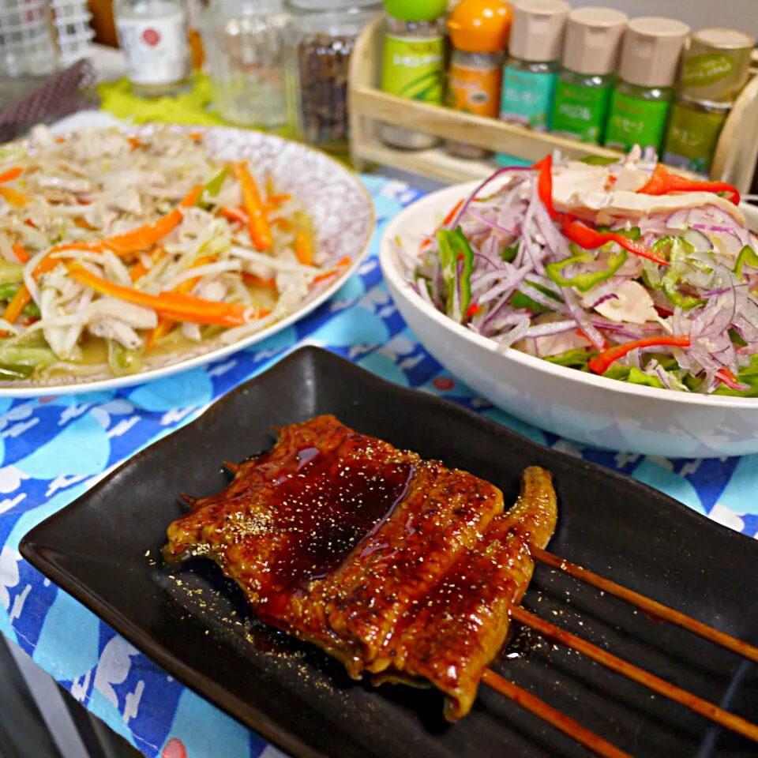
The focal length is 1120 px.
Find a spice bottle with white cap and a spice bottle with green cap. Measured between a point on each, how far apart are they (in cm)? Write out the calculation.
Spice bottle with white cap: at (587, 73), depth ≈ 69.2 cm
Spice bottle with green cap: at (706, 95), depth ≈ 65.4 cm
Offset across the image ≈ 6.6 cm
Depth offset = 69.2 − 65.4 = 3.8 cm
Straight-line distance = √(offset across the image² + depth offset²) = √(6.6² + 3.8²) = 7.6 cm
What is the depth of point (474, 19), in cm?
72.3
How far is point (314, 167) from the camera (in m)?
0.76
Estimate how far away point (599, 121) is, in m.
0.71
